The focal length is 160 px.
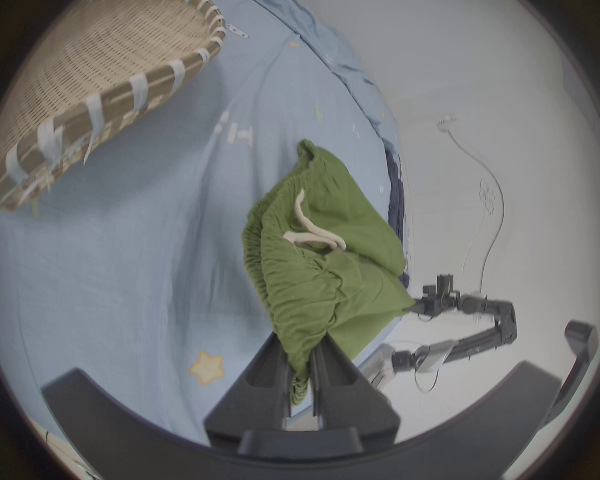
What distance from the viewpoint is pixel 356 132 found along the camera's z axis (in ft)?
1.401

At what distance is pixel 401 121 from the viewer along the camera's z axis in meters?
1.118

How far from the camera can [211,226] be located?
134mm

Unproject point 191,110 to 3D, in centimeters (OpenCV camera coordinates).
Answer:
(-10.7, -12.8, 11.4)

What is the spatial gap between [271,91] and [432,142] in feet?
4.278

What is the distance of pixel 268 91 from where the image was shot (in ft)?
0.611

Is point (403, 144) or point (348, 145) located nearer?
point (348, 145)

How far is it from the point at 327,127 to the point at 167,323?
1.302ft

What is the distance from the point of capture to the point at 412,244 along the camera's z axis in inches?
35.31

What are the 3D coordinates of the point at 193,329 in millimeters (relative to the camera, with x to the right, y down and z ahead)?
(-91, 77, 113)

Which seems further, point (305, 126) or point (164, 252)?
point (305, 126)

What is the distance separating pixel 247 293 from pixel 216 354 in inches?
2.69

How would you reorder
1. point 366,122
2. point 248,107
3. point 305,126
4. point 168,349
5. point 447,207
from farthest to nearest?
point 447,207, point 366,122, point 305,126, point 248,107, point 168,349

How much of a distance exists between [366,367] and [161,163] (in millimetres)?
592

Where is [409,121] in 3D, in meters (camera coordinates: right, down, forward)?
(0.957, -1.044, 1.053)

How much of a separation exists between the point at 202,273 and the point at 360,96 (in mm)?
759

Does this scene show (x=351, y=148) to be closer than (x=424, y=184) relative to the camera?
Yes

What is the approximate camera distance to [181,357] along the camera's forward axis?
0.100 meters

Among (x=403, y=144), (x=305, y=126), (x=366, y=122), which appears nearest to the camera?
(x=305, y=126)

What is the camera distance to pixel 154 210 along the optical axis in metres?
0.099

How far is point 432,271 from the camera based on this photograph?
0.784 metres

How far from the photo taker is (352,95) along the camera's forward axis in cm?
46.9

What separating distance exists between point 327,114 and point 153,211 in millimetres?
380
